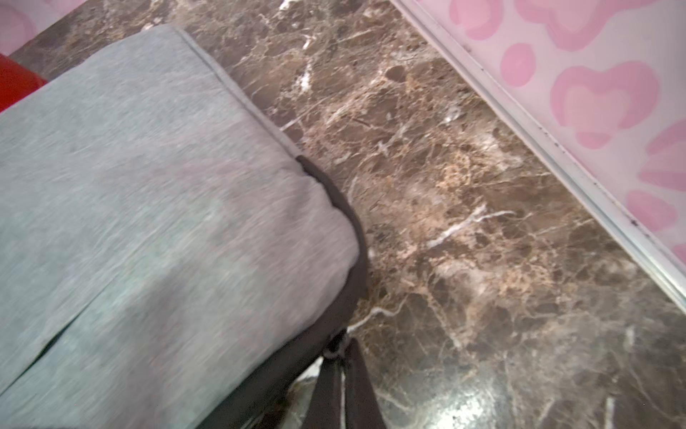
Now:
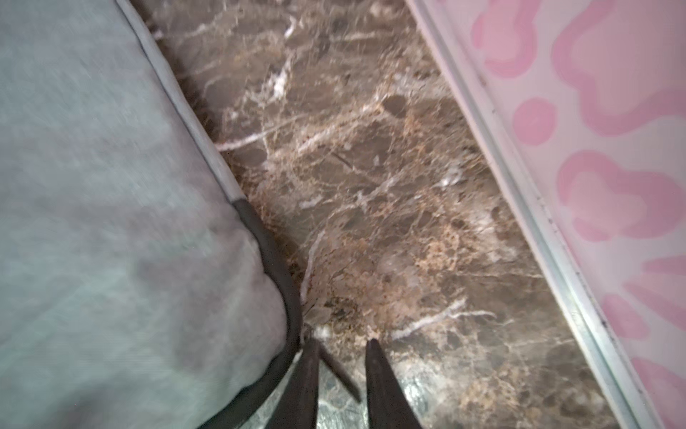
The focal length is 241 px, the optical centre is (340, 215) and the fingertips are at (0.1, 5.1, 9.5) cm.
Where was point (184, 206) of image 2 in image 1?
[259, 156]
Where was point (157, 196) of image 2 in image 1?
[238, 153]
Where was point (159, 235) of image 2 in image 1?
[243, 173]
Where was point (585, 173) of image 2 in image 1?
[571, 90]
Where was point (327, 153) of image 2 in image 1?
[349, 120]
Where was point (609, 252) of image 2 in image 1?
[615, 152]
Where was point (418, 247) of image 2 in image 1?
[436, 173]
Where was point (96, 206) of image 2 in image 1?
[195, 167]
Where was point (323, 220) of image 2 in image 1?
[354, 169]
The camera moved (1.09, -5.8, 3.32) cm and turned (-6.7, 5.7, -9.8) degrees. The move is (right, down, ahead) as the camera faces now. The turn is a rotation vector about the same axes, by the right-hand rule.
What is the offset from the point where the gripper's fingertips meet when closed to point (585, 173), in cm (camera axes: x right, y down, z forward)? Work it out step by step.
Match in image 1: (571, 90)
Lens distortion: small, but non-square pixels can throw off triangulation
Depth by eye: about 16.4 cm
Right of the camera: about 16.7 cm
Down from the camera: about -2.6 cm
Offset = (right, down, depth) - fingertips = (16.7, -2.6, 16.4) - (0.1, 5.1, 9.5) = (16.6, -7.7, 6.9) cm
Between the fingers? no
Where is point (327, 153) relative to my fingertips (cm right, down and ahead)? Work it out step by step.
Match in image 1: (349, 120)
Lens distortion: small
With the camera's turn undone = (349, 120) rotated by (6.7, -5.7, 9.8) degrees = (344, 87)
Shift in y = 87 - 153 = -66 px
Pixels from centre = 87 - 215 = -128 px
Depth = (focal length * move down - pixels from centre * move ahead) / shift = (241 * (-5.8) - (-128) * 3.32) / (-66) = (-1397.8 - (-424.96)) / (-66) = -972.84 / (-66) = 14.7 cm
Right of the camera: about -0.8 cm
Down from the camera: about -3.6 cm
Offset = (right, down, depth) - fingertips = (-0.8, -3.6, 14.7) - (0.1, 5.1, 9.5) = (-0.9, -8.7, 5.2) cm
Between the fingers? no
